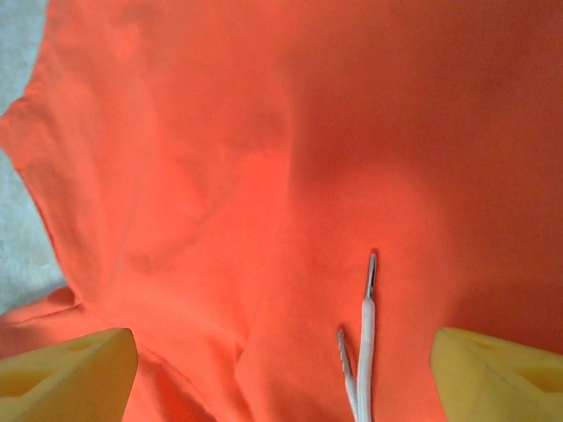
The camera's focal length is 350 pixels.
Input: Distance between end-effector fingertips and the orange cloth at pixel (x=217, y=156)? Answer in a sentence.
Output: From the fingertips, the distance to the orange cloth comes to 121 millimeters.
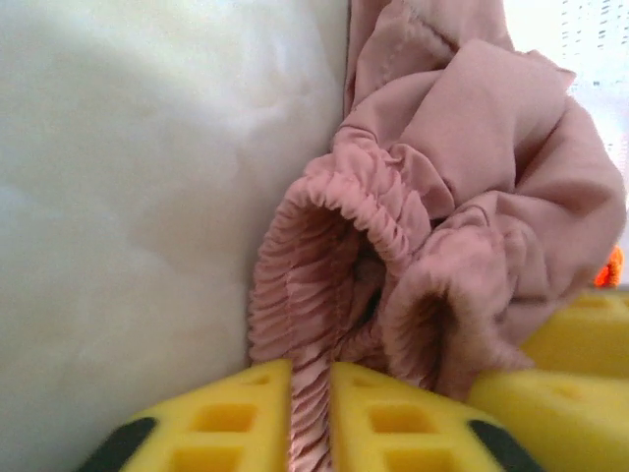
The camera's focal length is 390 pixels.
Input: Distance between end-effector fingertips and the pink cloth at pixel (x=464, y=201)? Answer in a sentence.
Output: From the fingertips, the distance to the pink cloth comes to 59 millimeters.
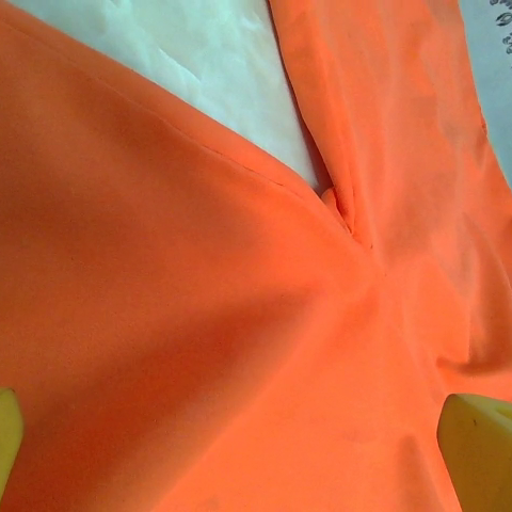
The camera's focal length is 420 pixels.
Input: Distance between end-effector fingertips and the cloth at pixel (x=216, y=336)? Answer in a sentence.
Output: From the fingertips, the distance to the cloth at pixel (x=216, y=336) comes to 63 millimeters.
